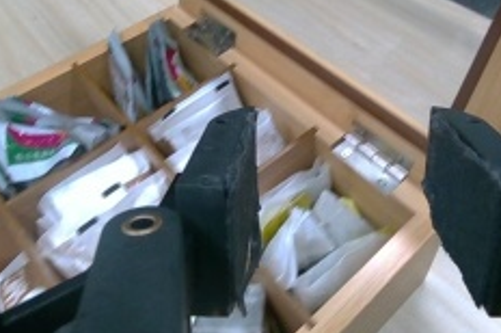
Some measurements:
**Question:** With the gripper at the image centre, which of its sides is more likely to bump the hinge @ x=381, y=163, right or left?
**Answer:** right

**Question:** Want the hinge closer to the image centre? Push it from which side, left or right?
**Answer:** right

